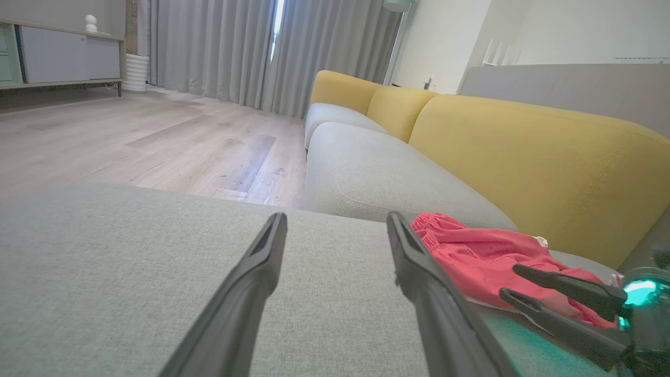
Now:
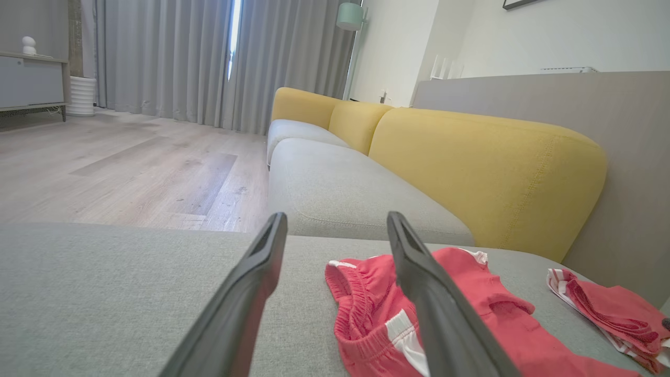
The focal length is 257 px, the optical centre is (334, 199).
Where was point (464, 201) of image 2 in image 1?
[513, 197]
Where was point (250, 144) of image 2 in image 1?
[288, 126]
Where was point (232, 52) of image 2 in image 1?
[276, 34]
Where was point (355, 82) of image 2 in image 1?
[398, 66]
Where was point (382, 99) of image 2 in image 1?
[426, 85]
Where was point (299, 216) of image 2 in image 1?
[342, 198]
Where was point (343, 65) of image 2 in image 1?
[386, 48]
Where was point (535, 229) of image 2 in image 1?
[592, 232]
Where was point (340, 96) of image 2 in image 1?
[381, 81]
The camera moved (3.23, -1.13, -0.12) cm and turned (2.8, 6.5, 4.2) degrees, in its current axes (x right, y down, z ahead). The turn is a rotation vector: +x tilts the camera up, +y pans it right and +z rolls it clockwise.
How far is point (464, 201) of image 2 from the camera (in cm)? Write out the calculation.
Same point in image 1: (513, 197)
Lens distortion: small
Without the rotation = (513, 197) rotated by (-2.8, -6.5, -4.2) degrees = (473, 198)
Parallax in x = 473 − 464 = 9 px, too small to triangulate
Estimated depth ≈ 84.5 cm
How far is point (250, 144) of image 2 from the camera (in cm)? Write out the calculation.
Same point in image 1: (288, 126)
Lens distortion: small
Without the rotation = (288, 126) rotated by (-2.8, -6.5, -4.2) degrees = (253, 142)
Parallax in x = 253 − 250 = 3 px, too small to triangulate
Estimated depth ≈ 277.6 cm
